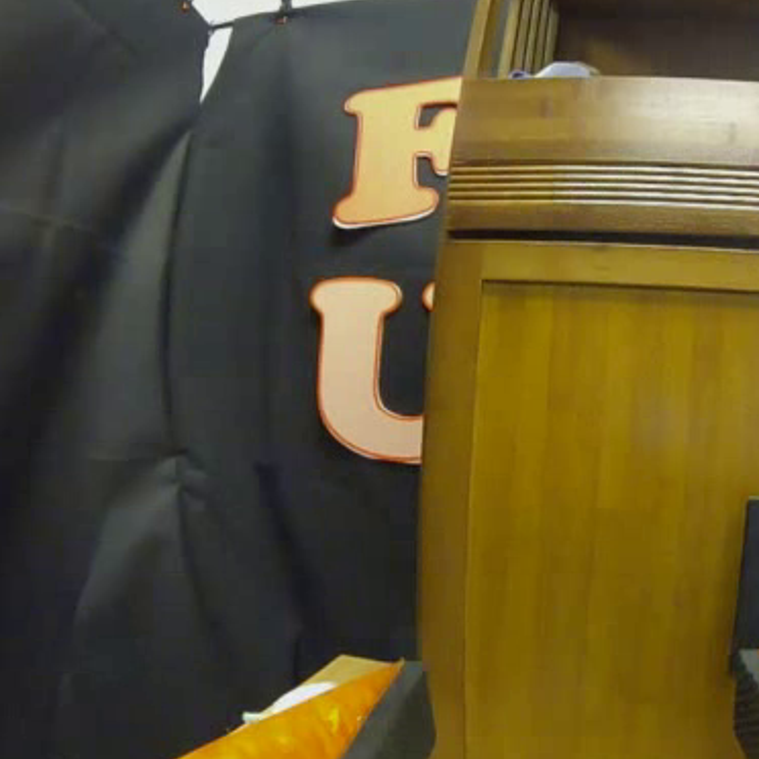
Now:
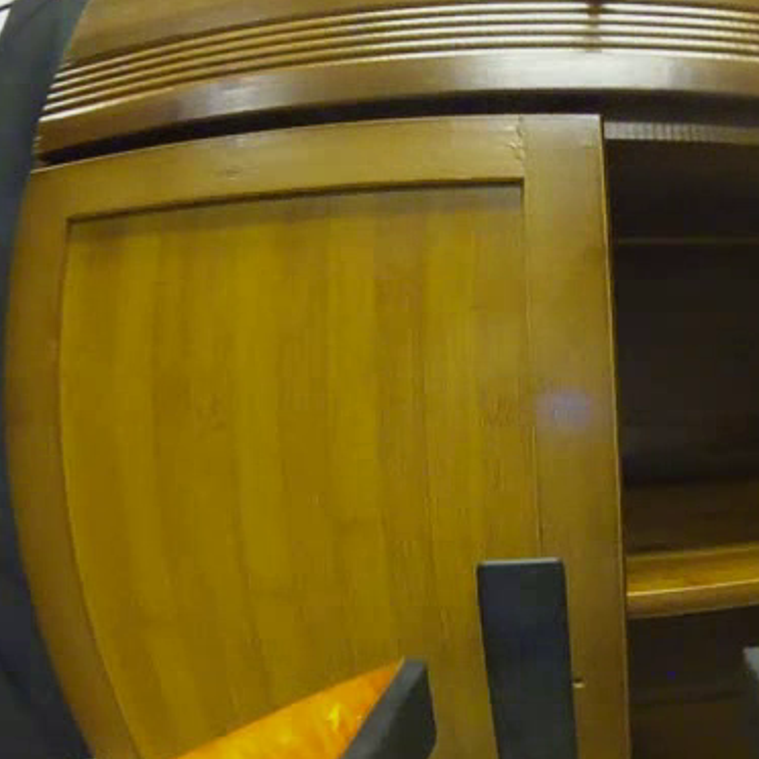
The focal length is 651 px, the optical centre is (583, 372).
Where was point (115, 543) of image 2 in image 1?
[501, 488]
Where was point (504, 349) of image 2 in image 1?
out of view
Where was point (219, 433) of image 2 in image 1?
[590, 424]
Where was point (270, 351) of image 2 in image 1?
[628, 379]
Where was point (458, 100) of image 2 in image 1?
[738, 239]
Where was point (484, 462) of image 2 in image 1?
[744, 449]
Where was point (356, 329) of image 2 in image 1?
[681, 371]
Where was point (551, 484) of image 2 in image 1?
out of view
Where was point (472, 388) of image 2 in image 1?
[742, 409]
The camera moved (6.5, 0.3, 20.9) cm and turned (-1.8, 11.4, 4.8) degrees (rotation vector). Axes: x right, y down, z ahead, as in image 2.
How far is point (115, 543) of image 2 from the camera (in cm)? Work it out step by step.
In image 1: (501, 488)
Lens distortion: too large to triangulate
Estimated depth ~ 22.1 cm
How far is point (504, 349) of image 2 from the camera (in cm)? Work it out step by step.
In image 1: out of view, so can't triangulate
Estimated depth ~ 24.8 cm
